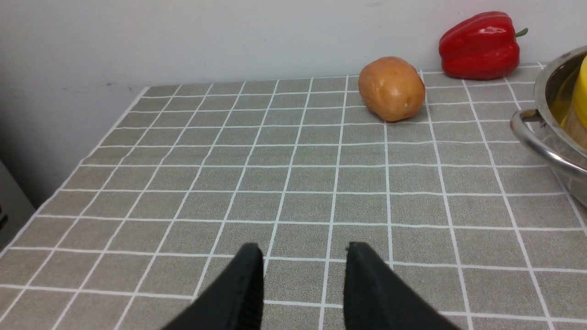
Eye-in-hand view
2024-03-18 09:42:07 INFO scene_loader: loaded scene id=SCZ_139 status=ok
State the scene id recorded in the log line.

The scene id is SCZ_139.

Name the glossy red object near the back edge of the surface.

It is a red bell pepper.

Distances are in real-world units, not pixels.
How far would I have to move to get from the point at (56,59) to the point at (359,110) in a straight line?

39.4 centimeters

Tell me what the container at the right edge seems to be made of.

It seems to be made of shiny grey metal.

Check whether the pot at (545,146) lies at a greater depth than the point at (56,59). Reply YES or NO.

NO

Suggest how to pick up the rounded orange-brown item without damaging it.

Grip its sides gently.

